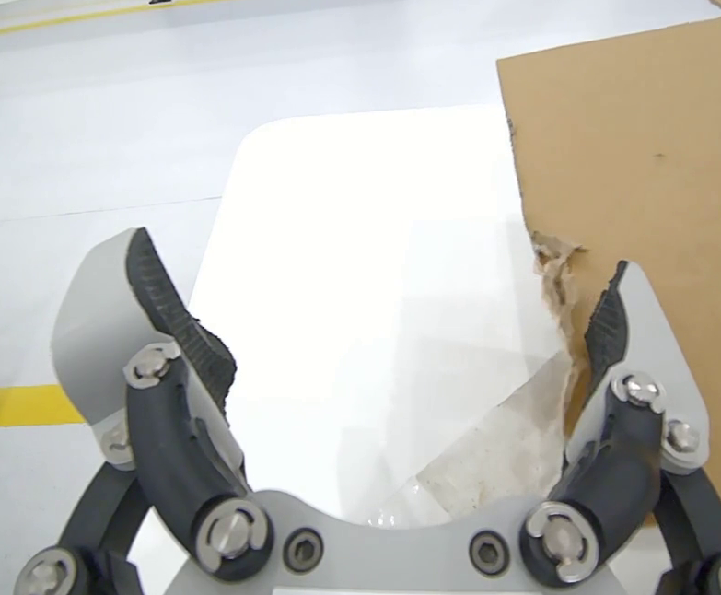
Does the gap between the lens and the point at [182, 244] exceed 6 ft? -> No
Which is more close to camera, the point at [8, 408] or the point at [239, 109]? -> The point at [8, 408]
Estimate depth: the point at [646, 23]. Answer in feet. -> 5.9 ft
Can you measure the point at [30, 119] to the point at [8, 408]? Answer in feet. -> 4.6 ft
